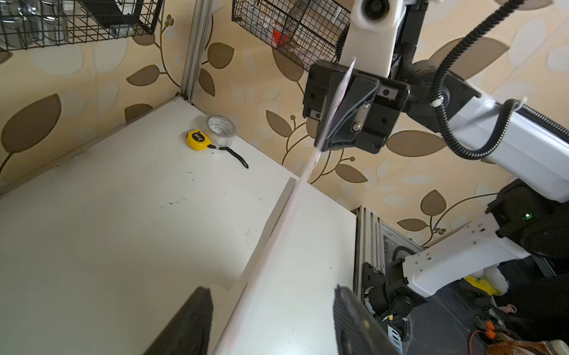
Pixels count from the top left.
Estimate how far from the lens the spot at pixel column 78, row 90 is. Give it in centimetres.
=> Around 41.8 cm
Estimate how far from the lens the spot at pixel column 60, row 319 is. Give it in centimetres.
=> Around 31.3 cm
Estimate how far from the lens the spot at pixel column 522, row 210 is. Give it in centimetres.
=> Around 34.3 cm
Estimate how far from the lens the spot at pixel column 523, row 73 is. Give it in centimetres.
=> Around 51.0 cm
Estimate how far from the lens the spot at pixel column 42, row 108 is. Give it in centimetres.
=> Around 37.4 cm
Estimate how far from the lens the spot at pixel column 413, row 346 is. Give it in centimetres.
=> Around 57.5 cm
